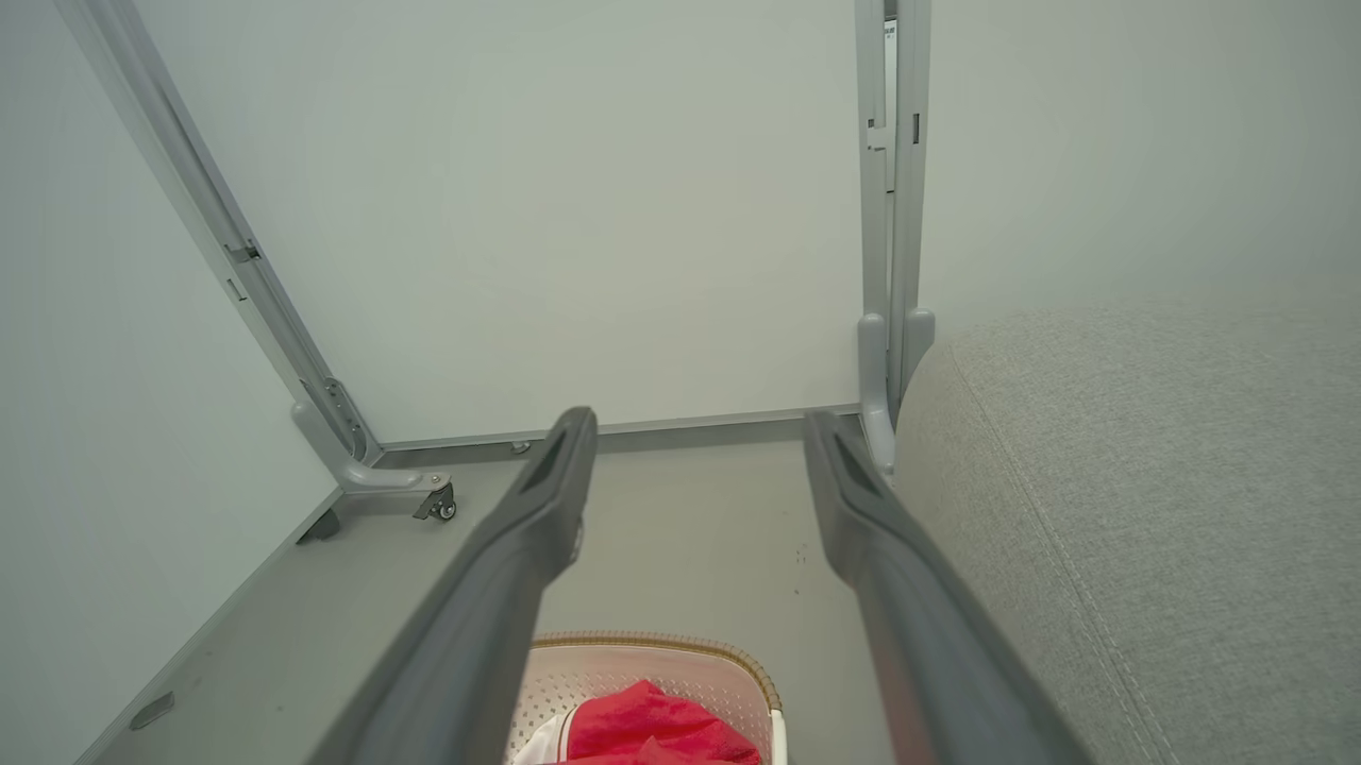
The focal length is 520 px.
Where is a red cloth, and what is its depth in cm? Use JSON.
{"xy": [640, 726], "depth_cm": 47.4}
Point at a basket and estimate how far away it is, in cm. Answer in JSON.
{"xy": [583, 665], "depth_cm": 50.3}
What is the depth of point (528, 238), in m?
0.782
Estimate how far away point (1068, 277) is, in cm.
70.8
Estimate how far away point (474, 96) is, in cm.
69.0
